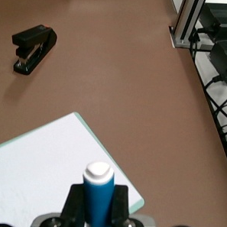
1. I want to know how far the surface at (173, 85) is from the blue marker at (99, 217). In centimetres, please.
about 56.9 centimetres
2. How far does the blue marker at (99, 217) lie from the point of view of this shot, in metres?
about 0.146 metres
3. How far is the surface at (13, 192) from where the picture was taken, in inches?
about 18.6 inches
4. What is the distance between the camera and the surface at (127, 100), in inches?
about 24.8 inches
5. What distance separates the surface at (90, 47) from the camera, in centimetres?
about 72.3 centimetres
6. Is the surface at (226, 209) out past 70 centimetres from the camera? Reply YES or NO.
NO
